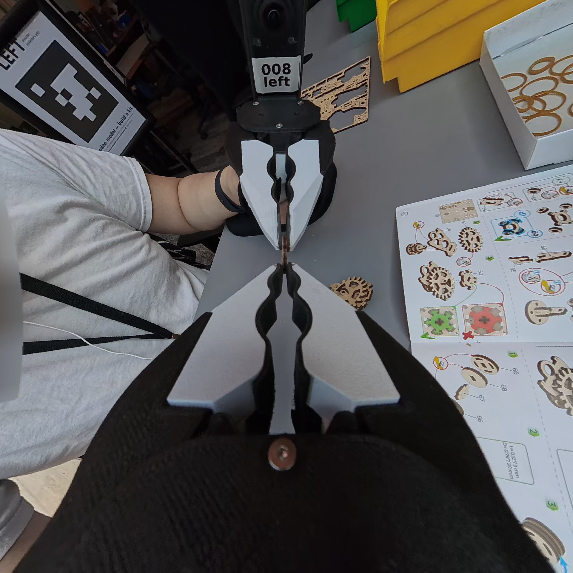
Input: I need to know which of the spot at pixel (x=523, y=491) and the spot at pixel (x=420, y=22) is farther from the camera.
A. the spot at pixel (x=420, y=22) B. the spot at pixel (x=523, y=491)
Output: A
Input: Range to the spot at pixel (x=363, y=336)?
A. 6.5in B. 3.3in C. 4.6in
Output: B
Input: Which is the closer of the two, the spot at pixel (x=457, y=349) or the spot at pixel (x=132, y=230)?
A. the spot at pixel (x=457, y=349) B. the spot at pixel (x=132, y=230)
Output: A
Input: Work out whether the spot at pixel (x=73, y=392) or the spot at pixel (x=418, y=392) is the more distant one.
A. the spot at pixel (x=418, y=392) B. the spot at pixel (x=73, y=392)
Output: B
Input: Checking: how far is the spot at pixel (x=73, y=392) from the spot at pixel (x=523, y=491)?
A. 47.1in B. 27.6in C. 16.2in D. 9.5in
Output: C
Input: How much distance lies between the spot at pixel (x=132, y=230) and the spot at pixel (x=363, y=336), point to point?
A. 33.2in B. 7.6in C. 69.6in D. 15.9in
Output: D
